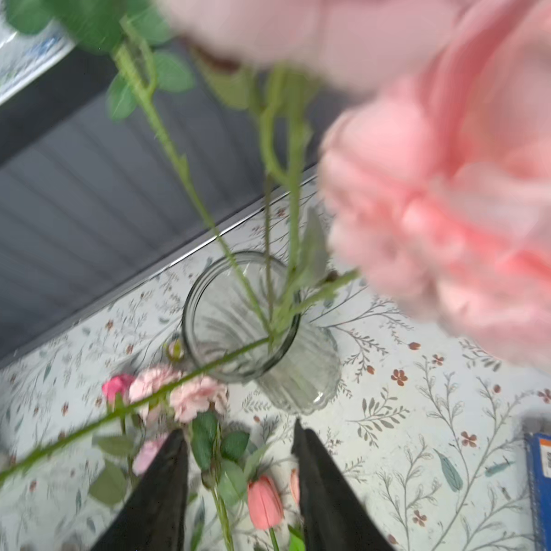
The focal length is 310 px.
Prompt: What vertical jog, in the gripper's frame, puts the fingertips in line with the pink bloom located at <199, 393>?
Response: Down by 0.223 m.

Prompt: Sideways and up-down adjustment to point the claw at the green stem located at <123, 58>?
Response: Left by 0.078 m; up by 0.112 m.

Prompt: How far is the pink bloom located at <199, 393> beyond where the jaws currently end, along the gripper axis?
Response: 0.228 m.

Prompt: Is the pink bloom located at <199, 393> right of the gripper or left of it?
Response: Left.

